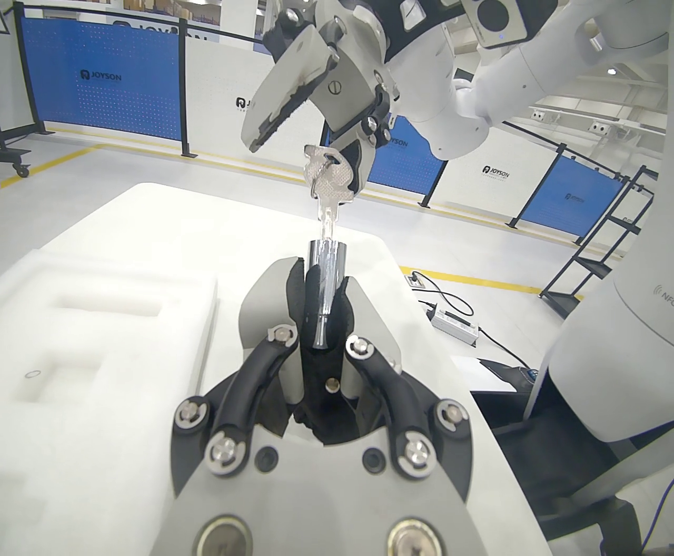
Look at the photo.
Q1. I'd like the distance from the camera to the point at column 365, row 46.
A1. 15.5 centimeters.

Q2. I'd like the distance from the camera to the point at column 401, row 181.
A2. 310.5 centimeters.

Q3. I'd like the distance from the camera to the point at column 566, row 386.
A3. 36.3 centimeters.

